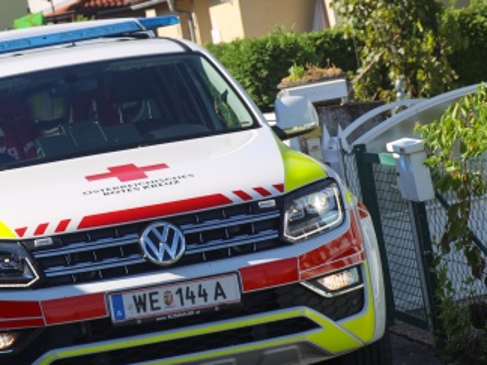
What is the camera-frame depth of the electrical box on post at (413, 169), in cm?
882.0
